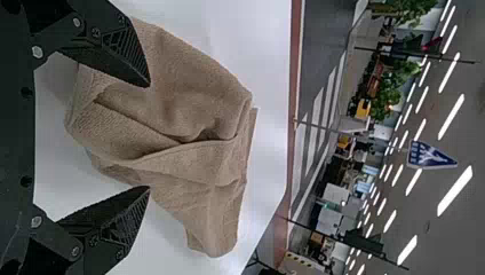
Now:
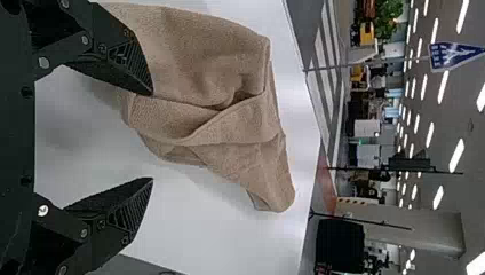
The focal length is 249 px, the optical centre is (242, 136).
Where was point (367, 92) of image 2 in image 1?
[347, 161]
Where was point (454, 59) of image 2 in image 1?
[428, 161]
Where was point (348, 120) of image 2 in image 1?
[321, 181]
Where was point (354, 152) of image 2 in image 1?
[317, 213]
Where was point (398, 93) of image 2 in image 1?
[374, 172]
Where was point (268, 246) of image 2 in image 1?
out of view
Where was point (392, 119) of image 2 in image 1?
[362, 194]
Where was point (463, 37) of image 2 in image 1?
[442, 144]
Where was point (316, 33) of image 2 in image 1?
[318, 91]
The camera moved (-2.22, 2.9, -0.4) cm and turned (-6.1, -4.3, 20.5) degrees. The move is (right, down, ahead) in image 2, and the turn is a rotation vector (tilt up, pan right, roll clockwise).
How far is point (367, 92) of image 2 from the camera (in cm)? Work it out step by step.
In image 1: (347, 161)
Lens distortion: small
Without the rotation = (347, 161) rotated by (6.1, 4.3, -20.5) degrees = (367, 92)
Disparity in x = 367 - 367 = 0 px, too small to triangulate
Depth ≈ 898.0 cm
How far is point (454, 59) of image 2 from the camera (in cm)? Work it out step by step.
In image 1: (428, 161)
Lens distortion: small
Without the rotation = (428, 161) rotated by (6.1, 4.3, -20.5) degrees = (452, 61)
Disparity in x = 452 - 454 = -2 px, too small to triangulate
Depth ≈ 264.4 cm
